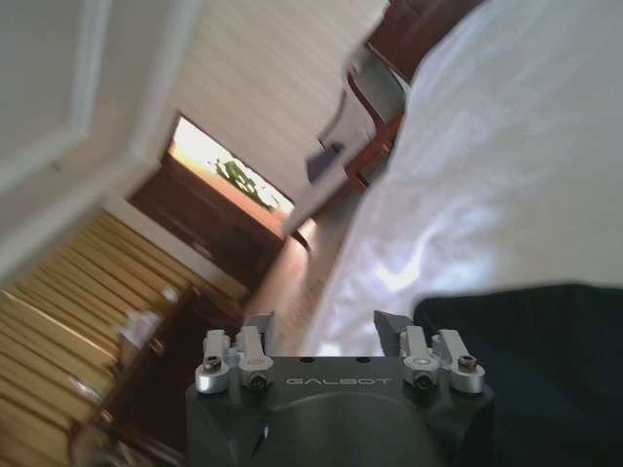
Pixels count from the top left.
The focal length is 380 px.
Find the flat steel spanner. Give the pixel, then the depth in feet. No flat steel spanner in view, so I can't say.
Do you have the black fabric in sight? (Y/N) Y
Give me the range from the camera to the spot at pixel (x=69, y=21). 8.6 feet
